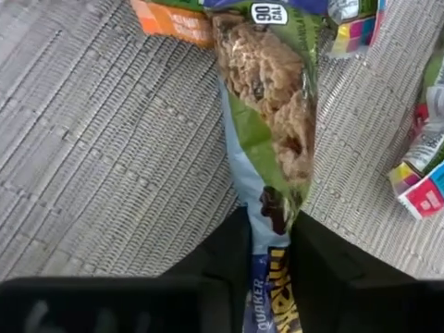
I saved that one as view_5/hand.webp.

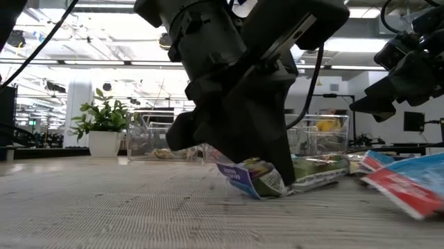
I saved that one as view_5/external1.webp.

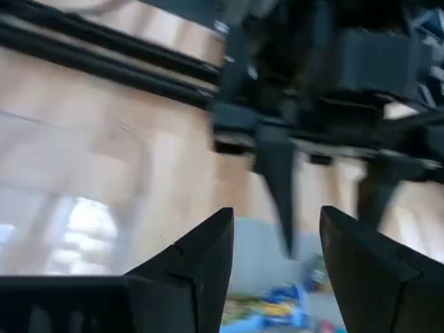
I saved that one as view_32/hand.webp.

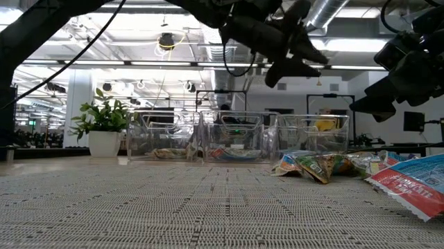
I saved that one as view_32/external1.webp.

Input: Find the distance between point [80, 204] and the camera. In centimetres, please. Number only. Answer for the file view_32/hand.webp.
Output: 28.8
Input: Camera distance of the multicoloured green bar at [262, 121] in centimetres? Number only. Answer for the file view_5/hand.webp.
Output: 8.9
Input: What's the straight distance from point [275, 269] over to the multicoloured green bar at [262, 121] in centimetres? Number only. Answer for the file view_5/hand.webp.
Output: 4.5
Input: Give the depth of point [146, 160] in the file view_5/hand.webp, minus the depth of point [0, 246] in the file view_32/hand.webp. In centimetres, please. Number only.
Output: -14.9
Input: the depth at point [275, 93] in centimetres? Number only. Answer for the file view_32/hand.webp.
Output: 20.4
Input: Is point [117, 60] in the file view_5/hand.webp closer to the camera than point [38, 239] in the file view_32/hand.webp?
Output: Yes.
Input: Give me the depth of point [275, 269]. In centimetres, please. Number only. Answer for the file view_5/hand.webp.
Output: 8.8
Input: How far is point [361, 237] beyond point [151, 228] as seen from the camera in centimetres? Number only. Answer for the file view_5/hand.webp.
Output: 2.7
